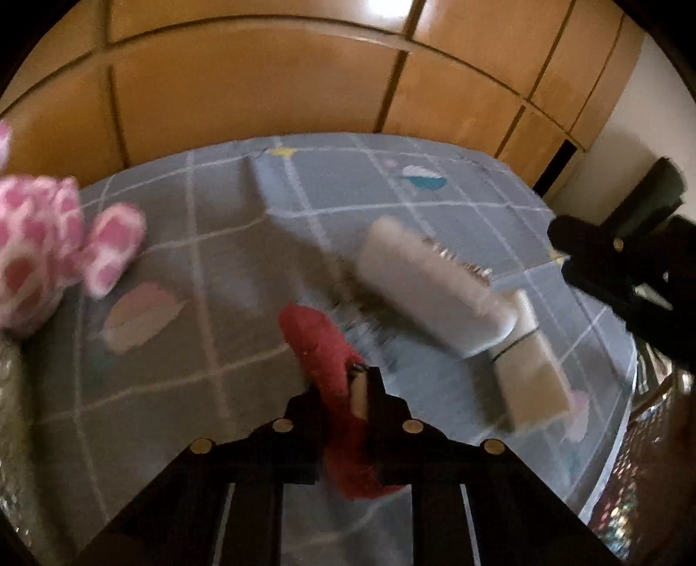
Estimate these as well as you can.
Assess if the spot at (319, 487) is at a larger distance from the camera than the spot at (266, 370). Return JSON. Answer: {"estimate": false}
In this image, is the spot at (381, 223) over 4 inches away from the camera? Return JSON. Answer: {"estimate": true}
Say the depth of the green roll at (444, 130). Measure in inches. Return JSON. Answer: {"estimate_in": null}
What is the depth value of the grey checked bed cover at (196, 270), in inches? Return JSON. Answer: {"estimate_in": 6.5}
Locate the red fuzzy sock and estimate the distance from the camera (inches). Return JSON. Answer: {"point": [322, 344], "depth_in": 4.1}
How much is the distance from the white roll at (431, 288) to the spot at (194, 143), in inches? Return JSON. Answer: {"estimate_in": 13.1}
